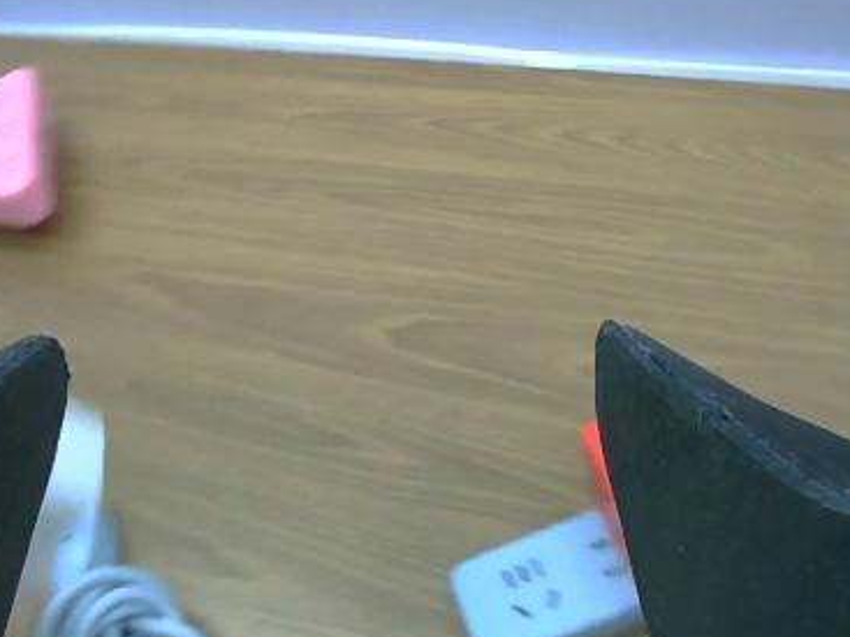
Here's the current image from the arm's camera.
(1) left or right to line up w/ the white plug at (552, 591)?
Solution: Hmm, right.
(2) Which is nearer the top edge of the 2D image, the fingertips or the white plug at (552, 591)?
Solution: The fingertips are closer to the top edge than the white plug at (552, 591).
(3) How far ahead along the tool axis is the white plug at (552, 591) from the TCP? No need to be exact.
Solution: 0.05 m along the approach axis.
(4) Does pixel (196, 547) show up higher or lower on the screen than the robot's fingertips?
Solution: Pixel (196, 547) is lower in the image.
